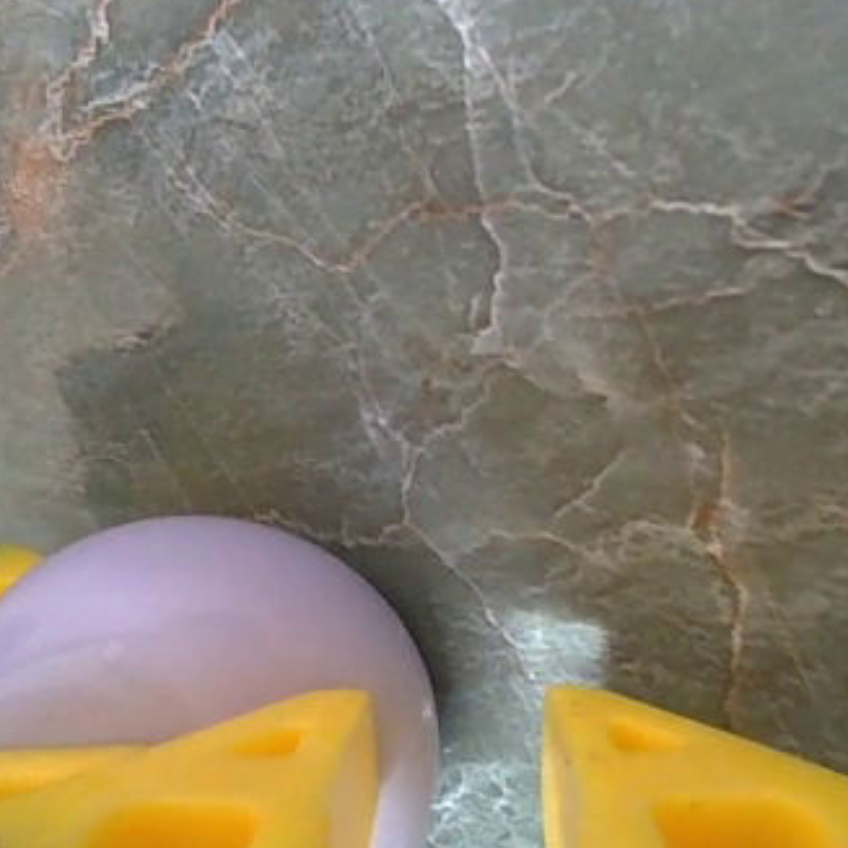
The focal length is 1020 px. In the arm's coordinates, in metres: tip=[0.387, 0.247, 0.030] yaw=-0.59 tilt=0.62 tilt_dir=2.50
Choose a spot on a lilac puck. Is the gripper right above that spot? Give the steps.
Lilac puck: at (162, 628)
Where the gripper would land: (516, 665)
Offset right in the image ≈ -0.022 m
Offset up in the image ≈ 0.010 m
Image right, in the arm's axes = (cos(yaw), sin(yaw)) = (cos(-0.59), sin(-0.59)) = (0.831, -0.556)
Image up, in the arm's axes = (-sin(yaw), cos(yaw)) = (0.556, 0.831)
Move = offset right * image right + offset up * image up = -0.022 * (0.831, -0.556) + 0.010 * (0.556, 0.831) = (-0.013, 0.021) m
Target = tip + move = (0.387, 0.247) + (-0.013, 0.021) = (0.374, 0.268) m
Distance to move = sqrt((-0.013)^2 + 0.021^2) = 0.025 m
Lined up (within 0.02 m)? 0.025 >= 0.02, so no
